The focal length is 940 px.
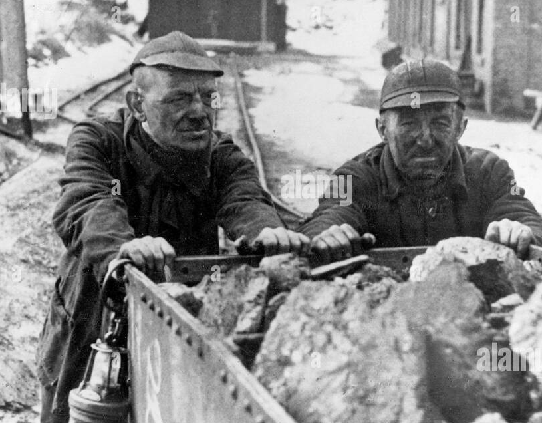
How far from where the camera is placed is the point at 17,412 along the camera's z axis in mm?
4311

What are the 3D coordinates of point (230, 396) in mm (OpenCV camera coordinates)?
(-73, 332, 1691)

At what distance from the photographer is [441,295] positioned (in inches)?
74.9

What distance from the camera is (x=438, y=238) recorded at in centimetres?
325

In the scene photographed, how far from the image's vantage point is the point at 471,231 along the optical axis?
10.7 feet

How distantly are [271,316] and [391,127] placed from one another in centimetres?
125

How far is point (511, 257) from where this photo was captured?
7.64 ft

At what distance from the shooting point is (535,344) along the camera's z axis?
179cm

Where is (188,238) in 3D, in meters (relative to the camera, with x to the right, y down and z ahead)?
(-0.28, 0.09, 3.25)

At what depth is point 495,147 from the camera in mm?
7713

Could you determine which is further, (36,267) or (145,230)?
(36,267)

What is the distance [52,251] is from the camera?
6322 mm

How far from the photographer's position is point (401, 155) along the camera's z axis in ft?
10.3

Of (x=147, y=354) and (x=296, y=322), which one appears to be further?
(x=147, y=354)

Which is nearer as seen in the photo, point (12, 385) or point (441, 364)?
point (441, 364)

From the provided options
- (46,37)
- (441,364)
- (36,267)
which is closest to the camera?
(441,364)

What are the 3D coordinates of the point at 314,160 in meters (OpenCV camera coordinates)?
(0.34, -0.40, 7.37)

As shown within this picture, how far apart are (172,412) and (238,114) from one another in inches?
273

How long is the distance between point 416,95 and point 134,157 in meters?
0.95

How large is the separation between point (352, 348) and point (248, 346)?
1.33ft

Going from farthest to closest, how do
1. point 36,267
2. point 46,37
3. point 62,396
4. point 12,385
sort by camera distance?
1. point 46,37
2. point 36,267
3. point 12,385
4. point 62,396

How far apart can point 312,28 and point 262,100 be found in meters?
1.79

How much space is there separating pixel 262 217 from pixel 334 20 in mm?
8455
